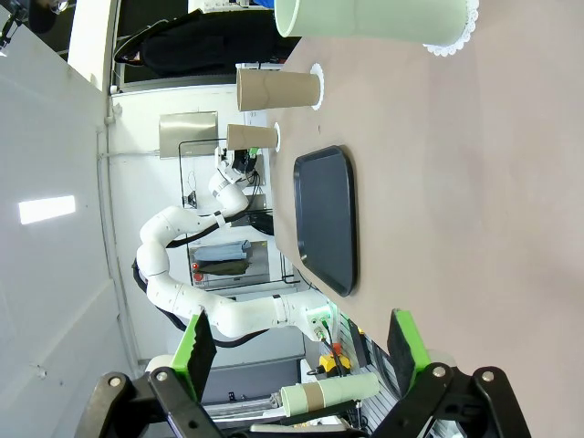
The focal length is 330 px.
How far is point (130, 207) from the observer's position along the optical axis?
4.07 metres

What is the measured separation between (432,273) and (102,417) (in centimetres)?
33.9

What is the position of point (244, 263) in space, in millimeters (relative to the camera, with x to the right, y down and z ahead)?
(-660, 417, 4317)

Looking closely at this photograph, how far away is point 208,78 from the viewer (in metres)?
4.23

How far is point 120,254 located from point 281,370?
3027 millimetres

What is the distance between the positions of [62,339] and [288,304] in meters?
2.44

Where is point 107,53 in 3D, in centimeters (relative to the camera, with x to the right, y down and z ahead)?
(-255.4, -243.4, 355.4)

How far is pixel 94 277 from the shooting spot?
3.28m

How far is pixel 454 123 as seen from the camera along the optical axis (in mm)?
279

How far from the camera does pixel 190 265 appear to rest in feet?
13.96

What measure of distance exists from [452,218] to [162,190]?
4.33m

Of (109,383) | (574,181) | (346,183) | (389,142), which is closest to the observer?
(109,383)

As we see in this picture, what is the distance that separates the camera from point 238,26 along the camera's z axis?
2.02 meters

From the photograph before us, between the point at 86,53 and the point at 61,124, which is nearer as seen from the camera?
the point at 61,124

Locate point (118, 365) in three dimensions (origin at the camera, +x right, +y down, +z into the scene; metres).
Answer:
(-2.182, 1.658, 3.477)

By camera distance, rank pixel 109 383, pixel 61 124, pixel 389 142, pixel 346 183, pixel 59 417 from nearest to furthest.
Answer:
pixel 109 383
pixel 389 142
pixel 346 183
pixel 59 417
pixel 61 124

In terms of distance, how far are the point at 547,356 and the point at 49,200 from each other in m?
3.28

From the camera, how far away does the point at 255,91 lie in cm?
58.7

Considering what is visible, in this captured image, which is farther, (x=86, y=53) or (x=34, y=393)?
(x=86, y=53)

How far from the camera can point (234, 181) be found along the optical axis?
1.15 m

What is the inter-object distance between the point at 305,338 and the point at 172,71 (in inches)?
147.81

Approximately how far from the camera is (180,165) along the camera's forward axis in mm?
4179

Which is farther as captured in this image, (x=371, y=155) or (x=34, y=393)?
(x=34, y=393)
